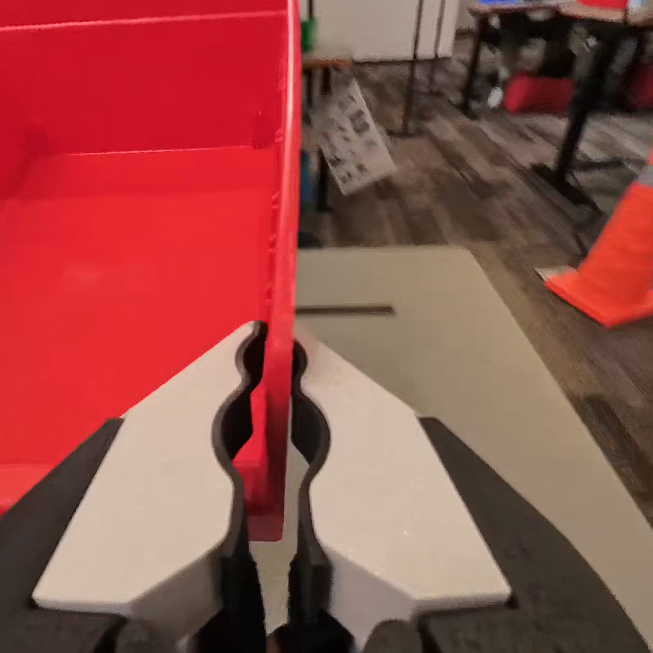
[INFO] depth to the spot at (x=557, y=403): 47 centimeters.
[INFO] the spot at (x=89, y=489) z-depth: 7 centimeters.
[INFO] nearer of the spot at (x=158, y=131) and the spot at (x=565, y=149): The spot at (x=158, y=131).
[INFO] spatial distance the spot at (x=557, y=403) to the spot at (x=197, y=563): 47 centimeters.
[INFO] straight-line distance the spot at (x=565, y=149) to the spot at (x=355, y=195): 107 centimeters.
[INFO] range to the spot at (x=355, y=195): 274 centimeters.
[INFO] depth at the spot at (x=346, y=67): 224 centimeters.
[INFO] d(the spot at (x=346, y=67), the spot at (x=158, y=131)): 215 centimeters.
